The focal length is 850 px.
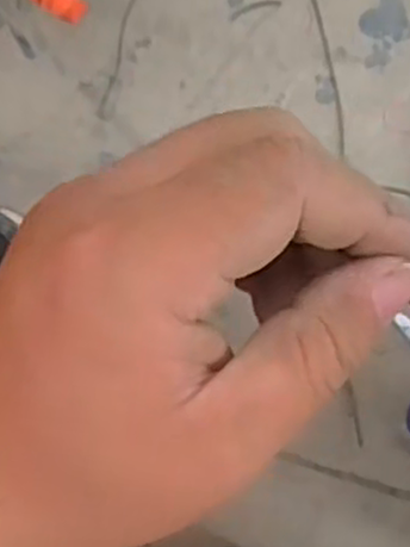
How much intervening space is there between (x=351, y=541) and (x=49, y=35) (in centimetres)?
51.7

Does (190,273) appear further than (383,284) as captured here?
No

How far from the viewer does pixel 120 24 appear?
0.78 m

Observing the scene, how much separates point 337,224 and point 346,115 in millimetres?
618

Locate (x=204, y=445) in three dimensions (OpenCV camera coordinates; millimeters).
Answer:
(0, 36, 175)

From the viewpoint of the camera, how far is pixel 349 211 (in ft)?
0.58

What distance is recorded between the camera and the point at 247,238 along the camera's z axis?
0.17 meters

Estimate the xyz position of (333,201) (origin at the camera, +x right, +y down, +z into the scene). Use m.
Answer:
(0.026, -0.015, 0.174)

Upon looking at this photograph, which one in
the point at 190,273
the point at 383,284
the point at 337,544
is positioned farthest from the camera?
the point at 337,544

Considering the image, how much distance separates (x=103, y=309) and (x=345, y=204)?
2.11 inches

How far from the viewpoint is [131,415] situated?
168 mm

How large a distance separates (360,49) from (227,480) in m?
0.66

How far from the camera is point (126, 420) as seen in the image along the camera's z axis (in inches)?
6.63

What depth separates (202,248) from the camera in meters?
0.17

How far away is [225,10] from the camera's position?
2.554 feet

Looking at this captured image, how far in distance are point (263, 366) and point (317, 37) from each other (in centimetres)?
64.6

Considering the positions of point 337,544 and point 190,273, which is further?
point 337,544

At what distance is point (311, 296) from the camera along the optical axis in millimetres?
185

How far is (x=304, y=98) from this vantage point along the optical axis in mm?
779

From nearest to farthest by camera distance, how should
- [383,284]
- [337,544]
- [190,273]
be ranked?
[190,273], [383,284], [337,544]

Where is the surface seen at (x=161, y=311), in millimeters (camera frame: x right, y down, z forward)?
(-8, 8, 166)

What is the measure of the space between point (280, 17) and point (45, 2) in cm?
20.0
